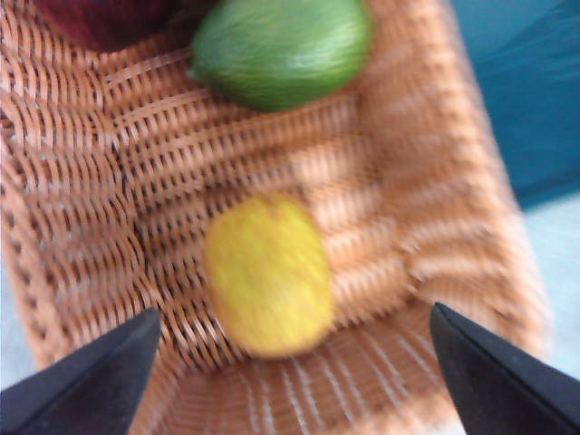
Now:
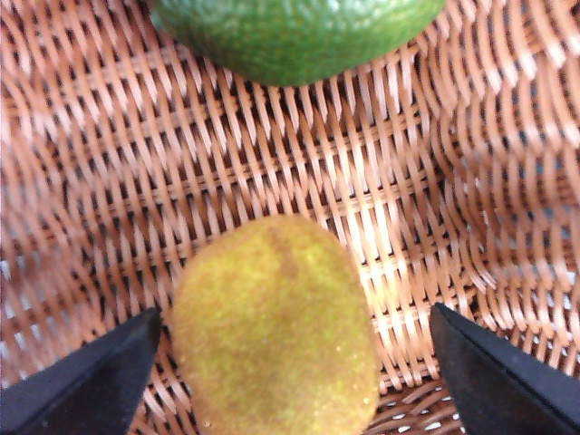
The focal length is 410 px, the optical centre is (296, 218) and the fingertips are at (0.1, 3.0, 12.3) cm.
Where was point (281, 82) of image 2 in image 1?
[269, 111]
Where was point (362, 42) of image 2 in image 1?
[318, 85]
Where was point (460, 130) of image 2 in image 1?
[389, 139]
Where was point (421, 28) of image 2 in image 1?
[354, 77]
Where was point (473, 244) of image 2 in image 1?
[402, 219]
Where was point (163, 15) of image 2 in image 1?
[199, 70]
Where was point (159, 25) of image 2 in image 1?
[194, 76]
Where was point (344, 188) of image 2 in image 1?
[314, 182]
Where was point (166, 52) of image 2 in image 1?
[193, 93]
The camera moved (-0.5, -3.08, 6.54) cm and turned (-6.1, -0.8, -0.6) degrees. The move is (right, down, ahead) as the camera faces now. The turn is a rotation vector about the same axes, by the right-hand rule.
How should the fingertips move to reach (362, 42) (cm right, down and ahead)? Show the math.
Match in image 1: (318, 85)
Lens distortion: small
Corrected for the turn = (318, 85) rotated by (6.1, 0.8, 0.6) degrees = (326, 35)
Shift in x = 326 - 362 = -36 px
Pixels from centre = 326 - 296 = 30 px
Depth = (focal length * move right - pixels from centre * move ahead) / shift = (410 * (-0.5) - 30 * 6.54) / (-36) = (-205 - 196.2) / (-36) = -401.2 / (-36) = 11.1 cm
Right of the camera = (x - centre x) * depth / focal length = (362 - 296) * 11.1 / 410 = 1.8 cm
Down from the camera = (y - centre y) * depth / focal length = (42 - 218) * 11.1 / 410 = -4.8 cm
From the fingertips = (right, down, depth) - fingertips = (1.8, -4.8, 11.1) - (0.1, 3.0, 12.3) = (1.7, -7.8, -1.2) cm
Would closing now pinch that exact spot? no
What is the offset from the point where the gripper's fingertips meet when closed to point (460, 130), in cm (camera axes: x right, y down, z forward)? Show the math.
Match in image 1: (389, 139)
Lens distortion: small
Corrected for the turn = (389, 139) rotated by (6.1, 0.8, 0.6) degrees = (399, 93)
Shift in x = 399 - 460 = -61 px
Pixels from centre = 399 - 296 = 103 px
Depth = (focal length * move right - pixels from centre * move ahead) / shift = (410 * (-0.5) - 103 * 6.54) / (-61) = (-205 - 673.62) / (-61) = -878.62 / (-61) = 14.4 cm
Right of the camera = (x - centre x) * depth / focal length = (460 - 296) * 14.4 / 410 = 5.8 cm
Down from the camera = (y - centre y) * depth / focal length = (130 - 218) * 14.4 / 410 = -3.1 cm
From the fingertips = (right, down, depth) - fingertips = (5.8, -3.1, 14.4) - (0.1, 3.0, 12.3) = (5.7, -6.1, 2.1) cm
Would closing now pinch that exact spot? no
